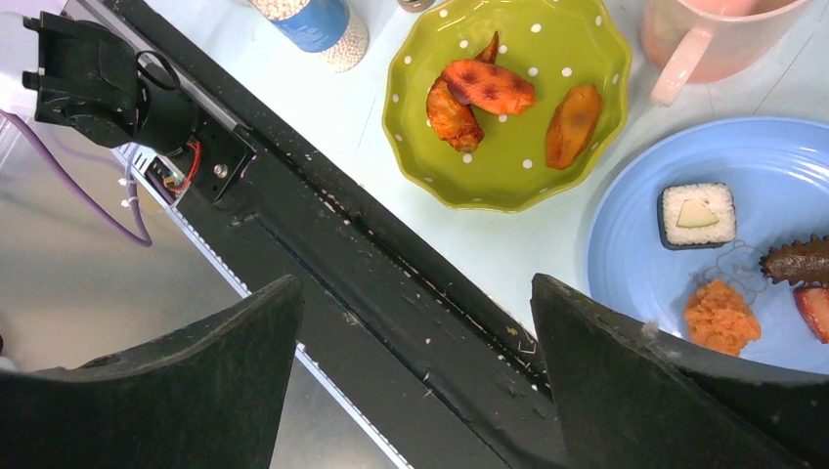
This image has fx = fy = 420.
Which direction, right or left, takes the gripper farther from the bead-filled jar at (321, 24)? Right
Of the pink cup at (703, 44) and the blue plate at (758, 153), which one is farther from the gripper's fingertips? The blue plate
Up or down in the image: which way must the blue plate at (758, 153) move to reach the bead-filled jar at (321, 24)? Up
Say the robot moves its gripper 0.1 m forward in the direction it's pointing. Would the fingertips end up past where they'd be level with the bead-filled jar at (321, 24)? Nope
